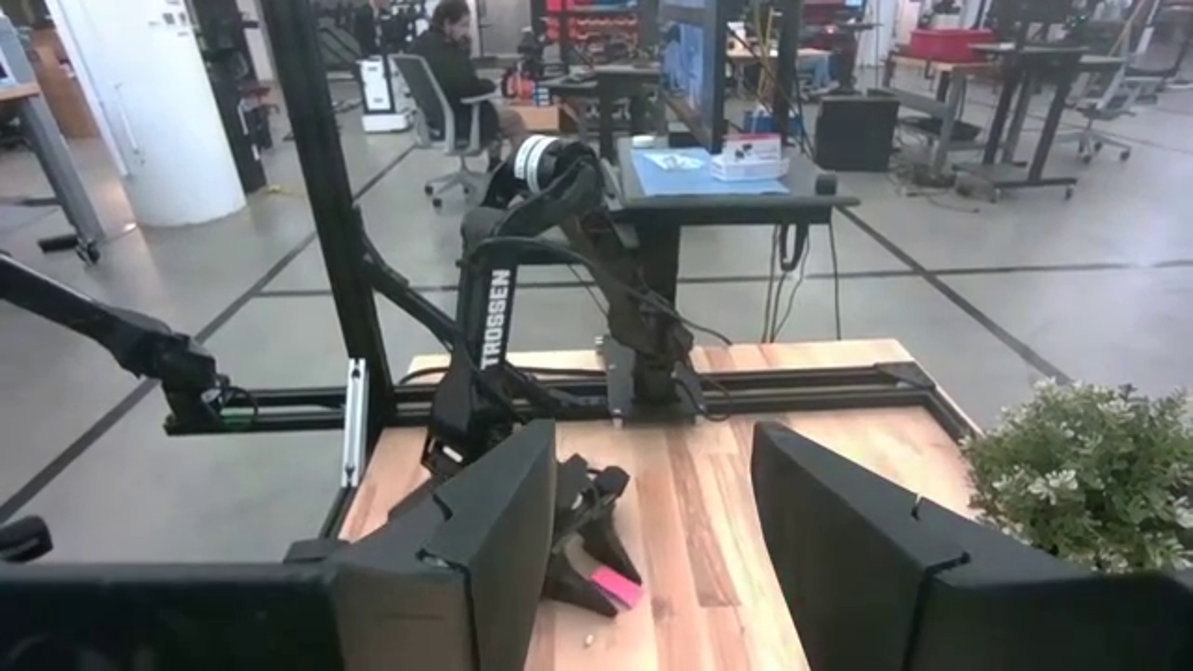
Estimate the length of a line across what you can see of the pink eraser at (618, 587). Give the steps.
True size ≈ 4.8 cm
Edge pixels: (593, 572), (638, 599)
Size in pixels = sqrt((638 - 593)^2 + (599 - 572)^2) = 52 px
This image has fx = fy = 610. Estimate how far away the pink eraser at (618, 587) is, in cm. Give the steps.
Distance = focal length * true size / size in pixels = 610 * 4.8 / 52 = 56.3 cm
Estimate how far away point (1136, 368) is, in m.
2.415
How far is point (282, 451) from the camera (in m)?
2.115
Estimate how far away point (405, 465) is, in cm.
73.3
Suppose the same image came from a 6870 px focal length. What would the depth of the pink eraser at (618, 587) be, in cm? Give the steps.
Distance = focal length * true size / size in pixels = 6870 * 4.8 / 52 = 634.2 cm
